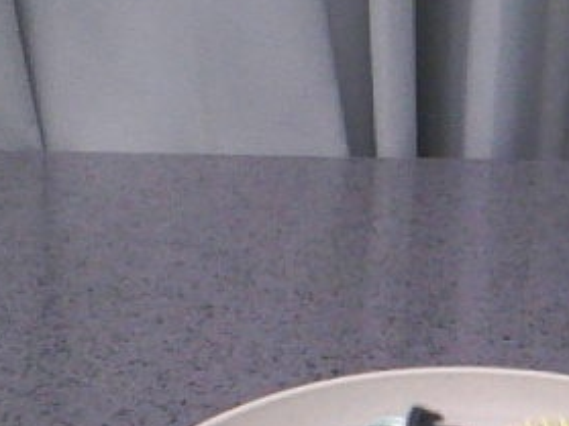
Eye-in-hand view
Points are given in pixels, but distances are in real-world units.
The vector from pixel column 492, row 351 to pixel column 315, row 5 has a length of 31.6 cm.
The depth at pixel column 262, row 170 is 61.6 cm.
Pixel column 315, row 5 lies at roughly 62.7 cm from the camera.
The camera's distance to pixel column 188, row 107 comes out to 65.1 cm.
